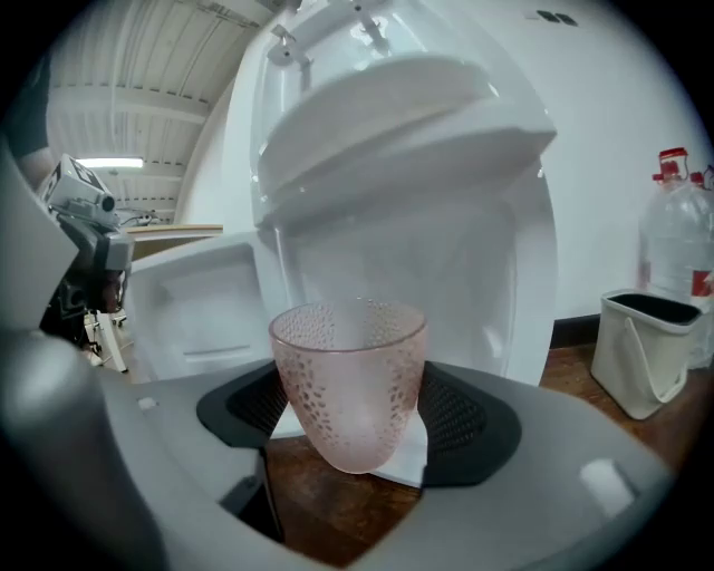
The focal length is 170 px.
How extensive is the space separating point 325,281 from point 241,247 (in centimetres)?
13.0

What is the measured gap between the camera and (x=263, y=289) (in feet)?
0.692

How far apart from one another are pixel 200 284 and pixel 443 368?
1.073ft

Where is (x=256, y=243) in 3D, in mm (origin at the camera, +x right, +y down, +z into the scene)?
(-136, -51, 204)

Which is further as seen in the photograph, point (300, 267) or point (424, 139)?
point (300, 267)

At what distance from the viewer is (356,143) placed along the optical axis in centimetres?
10.4

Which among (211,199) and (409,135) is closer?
(409,135)

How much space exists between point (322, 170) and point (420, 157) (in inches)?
3.05

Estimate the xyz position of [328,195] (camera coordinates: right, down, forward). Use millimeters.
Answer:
(-26, -81, 147)

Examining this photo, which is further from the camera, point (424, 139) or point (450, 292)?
point (450, 292)

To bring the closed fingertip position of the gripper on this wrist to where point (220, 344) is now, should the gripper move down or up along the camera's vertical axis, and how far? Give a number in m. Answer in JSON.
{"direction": "down", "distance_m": 0.053}

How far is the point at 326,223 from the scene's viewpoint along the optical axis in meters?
0.201

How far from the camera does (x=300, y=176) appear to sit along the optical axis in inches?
5.38

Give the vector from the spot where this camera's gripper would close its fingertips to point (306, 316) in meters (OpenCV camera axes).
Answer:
(-0.024, -0.032, -0.008)

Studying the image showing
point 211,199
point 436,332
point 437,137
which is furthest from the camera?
point 211,199

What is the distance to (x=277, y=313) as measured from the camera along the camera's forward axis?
0.709 ft

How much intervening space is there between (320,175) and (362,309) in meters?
0.115

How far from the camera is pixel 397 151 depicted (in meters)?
0.095

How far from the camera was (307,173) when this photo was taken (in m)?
0.132

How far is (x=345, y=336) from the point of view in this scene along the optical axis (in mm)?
103

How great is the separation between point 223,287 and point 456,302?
38.0 cm

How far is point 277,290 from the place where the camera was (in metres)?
0.216

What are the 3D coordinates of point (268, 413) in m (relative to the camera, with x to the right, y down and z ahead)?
(-0.042, 0.063, 0.062)

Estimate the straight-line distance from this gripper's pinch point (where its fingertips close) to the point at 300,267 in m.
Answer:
0.155

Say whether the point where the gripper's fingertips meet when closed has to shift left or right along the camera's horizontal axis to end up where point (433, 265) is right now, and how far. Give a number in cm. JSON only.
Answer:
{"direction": "right", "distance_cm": 14.3}

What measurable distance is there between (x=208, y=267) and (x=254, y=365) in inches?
9.44

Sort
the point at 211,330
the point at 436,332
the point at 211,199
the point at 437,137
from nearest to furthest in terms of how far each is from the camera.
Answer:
the point at 437,137 → the point at 211,330 → the point at 436,332 → the point at 211,199
